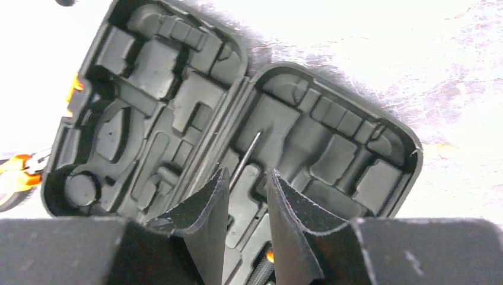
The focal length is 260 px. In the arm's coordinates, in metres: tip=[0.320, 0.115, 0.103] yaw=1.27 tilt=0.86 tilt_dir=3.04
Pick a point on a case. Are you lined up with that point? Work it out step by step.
Case: at (172, 111)
Where the gripper would land if lowered straight down: (269, 159)
Gap right in the image ≈ -0.098 m
Gap up in the image ≈ 0.045 m
Image right, in the arm's axes = (cos(yaw), sin(yaw)) = (cos(1.27), sin(1.27)) = (0.296, 0.955)
Image up, in the arm's axes = (-sin(yaw), cos(yaw)) = (-0.955, 0.296)
Move = gap right × image right + gap up × image up = -0.098 × (0.296, 0.955) + 0.045 × (-0.955, 0.296) = (-0.072, -0.080) m
Target = tip + move = (0.320, 0.115) + (-0.072, -0.080) = (0.248, 0.035) m
Distance to move = √((-0.072)² + (-0.080)²) = 0.108 m
Lined up (within 0.02 m)? 0.108 ≥ 0.02, so no
